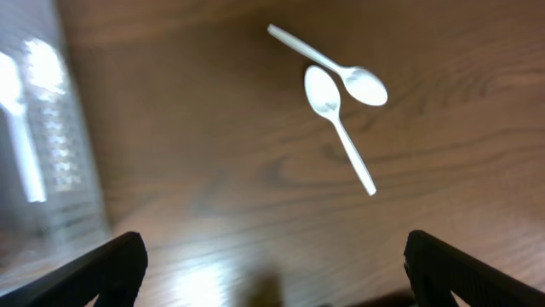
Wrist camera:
Query: To get my fingers lined up with the large white spoon at [14, 107], which way and how far do I move sideways, in m?
Result: 0.288 m left
Query: Along the gripper's pointing direction, how far is the fingertip plane from the large white spoon at [14, 107], in m?
Result: 0.225 m
